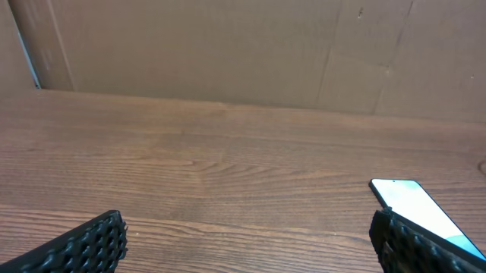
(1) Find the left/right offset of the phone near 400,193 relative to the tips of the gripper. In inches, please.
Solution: right 8.9
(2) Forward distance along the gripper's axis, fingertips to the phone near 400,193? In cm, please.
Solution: 21.0
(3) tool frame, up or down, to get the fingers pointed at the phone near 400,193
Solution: down
